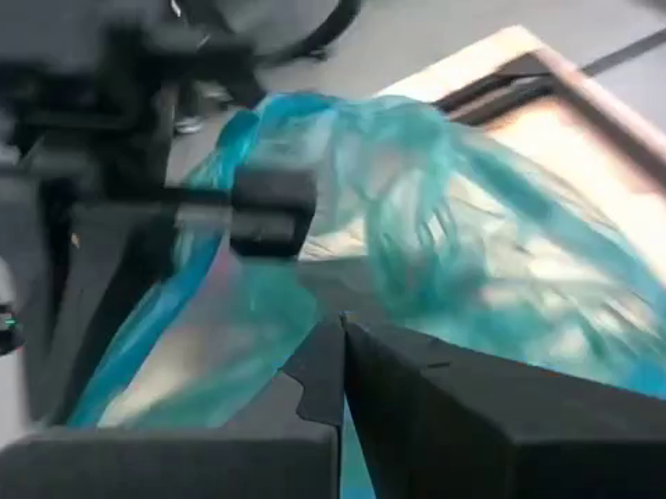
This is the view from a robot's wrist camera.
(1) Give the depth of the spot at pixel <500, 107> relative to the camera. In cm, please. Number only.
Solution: 65.0
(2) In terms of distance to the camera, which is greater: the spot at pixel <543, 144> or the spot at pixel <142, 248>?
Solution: spot at pixel <543, 144>
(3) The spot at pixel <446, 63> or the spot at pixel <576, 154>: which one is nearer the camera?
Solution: spot at pixel <576, 154>
